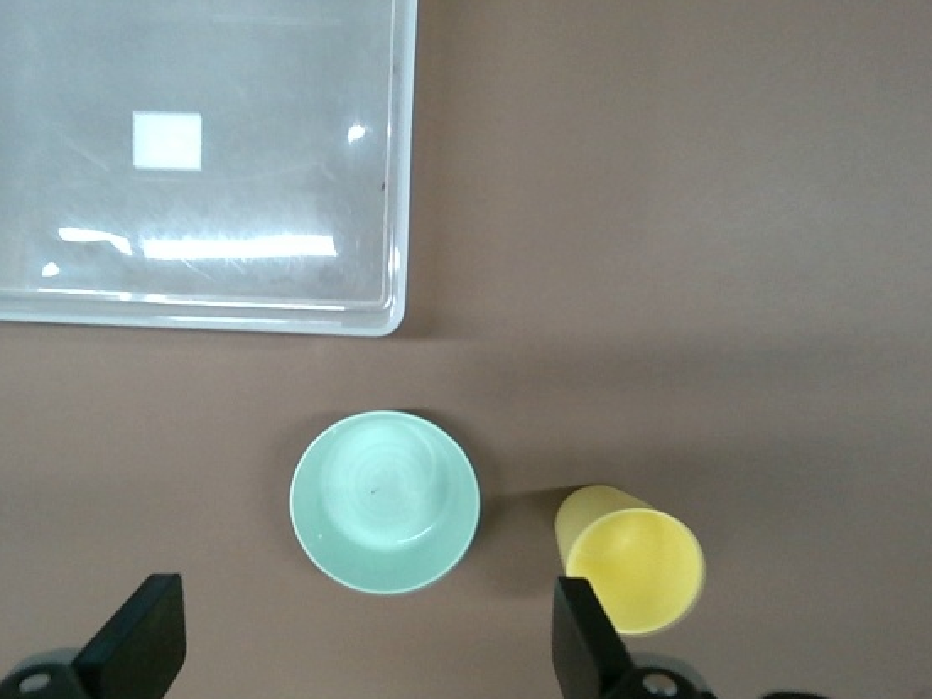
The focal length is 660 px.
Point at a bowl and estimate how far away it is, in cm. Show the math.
Pixel: (384, 503)
Endpoints: (289, 503), (480, 503)
Apparent span = 480 - 289 = 191 px
True span ≈ 12.5 cm
Distance = focal length × true span / apparent span = 660 × 12.5 / 191 = 43.2 cm
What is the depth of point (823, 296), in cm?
43.9
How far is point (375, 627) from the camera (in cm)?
46.9
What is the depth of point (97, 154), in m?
0.43
